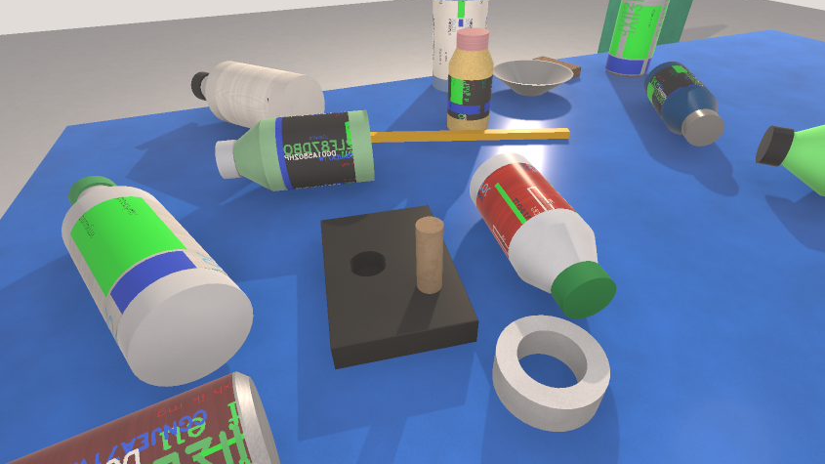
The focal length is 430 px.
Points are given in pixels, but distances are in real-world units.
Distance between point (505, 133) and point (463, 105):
4.9 cm
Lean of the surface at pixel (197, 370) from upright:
0°
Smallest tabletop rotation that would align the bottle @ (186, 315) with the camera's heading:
43°
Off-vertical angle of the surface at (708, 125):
0°
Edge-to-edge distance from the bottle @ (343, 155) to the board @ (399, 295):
5.1 cm
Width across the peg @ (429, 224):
1.4 cm
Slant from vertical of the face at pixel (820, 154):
18°
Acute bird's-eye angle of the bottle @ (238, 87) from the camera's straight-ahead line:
59°
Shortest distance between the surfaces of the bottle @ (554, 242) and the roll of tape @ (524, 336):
0.5 cm
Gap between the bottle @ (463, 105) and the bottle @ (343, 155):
9.9 cm
